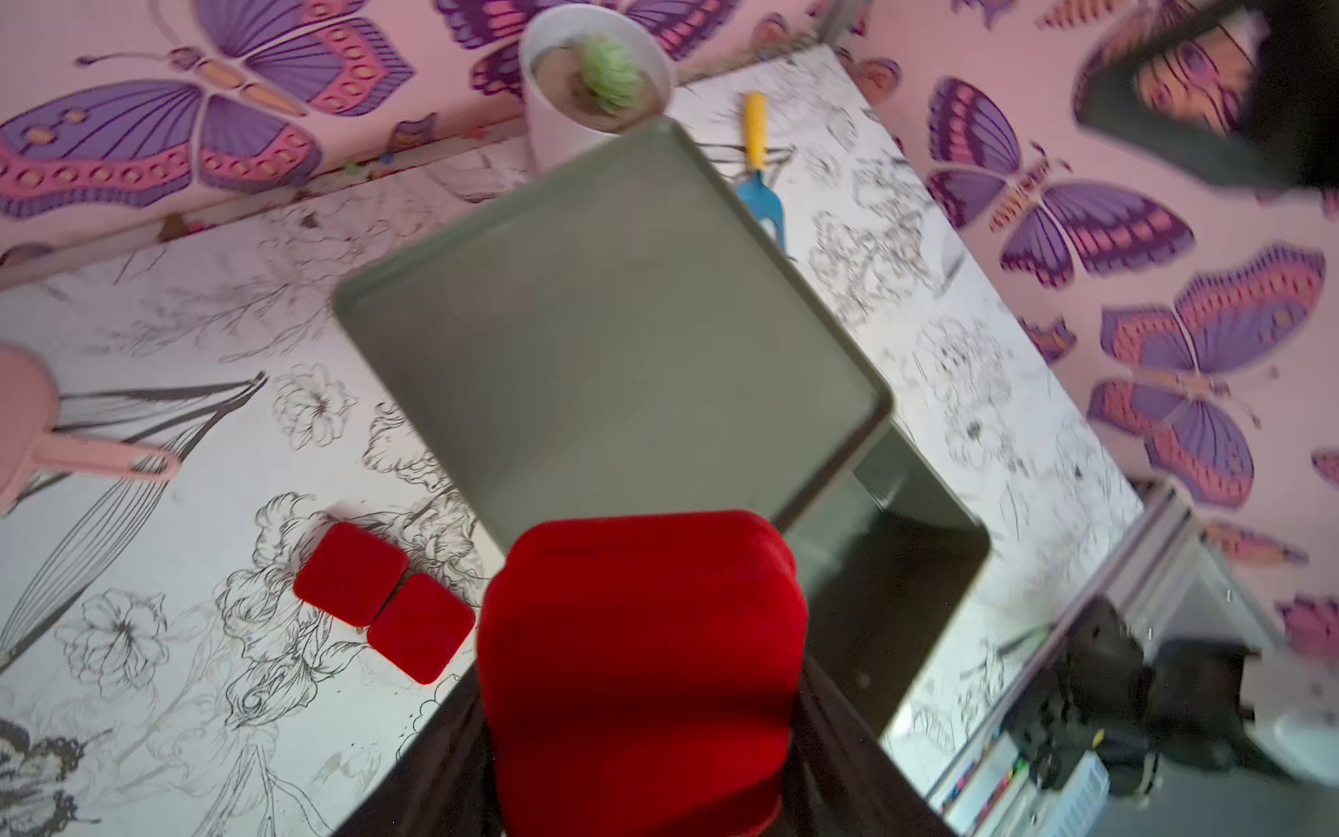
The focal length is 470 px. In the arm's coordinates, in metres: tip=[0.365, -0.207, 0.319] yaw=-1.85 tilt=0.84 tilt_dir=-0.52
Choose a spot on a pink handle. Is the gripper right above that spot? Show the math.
Pink handle: at (109, 463)
Where the gripper would land: (648, 676)
Offset right in the picture ≈ -0.305 m
Offset up in the picture ≈ 0.092 m
Picture right, in the arm's axes = (cos(yaw), sin(yaw)) = (cos(-1.85), sin(-1.85)) = (-0.276, -0.961)
Picture up, in the arm's axes = (-sin(yaw), cos(yaw)) = (0.961, -0.276)
Move = offset right × picture right + offset up × picture up = -0.305 × (-0.276, -0.961) + 0.092 × (0.961, -0.276) = (0.173, 0.268) m
New position = tip + move = (0.365, -0.207) + (0.173, 0.268) = (0.538, 0.061) m
Length of the move = √(0.173² + 0.268²) = 0.319 m
Lined up (within 0.02 m)? 0.319 ≥ 0.02, so no
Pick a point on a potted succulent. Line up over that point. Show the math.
Potted succulent: at (597, 71)
Where the gripper would land: (648, 676)
Offset right in the picture ≈ 0.005 m (measured parallel to the ground, though from here the point appears left of the landing spot)
Offset up in the picture ≈ 0.388 m
Picture right, in the arm's axes = (cos(yaw), sin(yaw)) = (cos(-1.85), sin(-1.85)) = (-0.276, -0.961)
Picture up, in the arm's axes = (-sin(yaw), cos(yaw)) = (0.961, -0.276)
Move = offset right × picture right + offset up × picture up = 0.005 × (-0.276, -0.961) + 0.388 × (0.961, -0.276) = (0.371, -0.112) m
New position = tip + move = (0.365, -0.207) + (0.371, -0.112) = (0.736, -0.319) m
Length of the move = √(0.371² + (-0.112)²) = 0.388 m
Lined up before moving (within 0.02 m)? 0.388 ≥ 0.02, so no
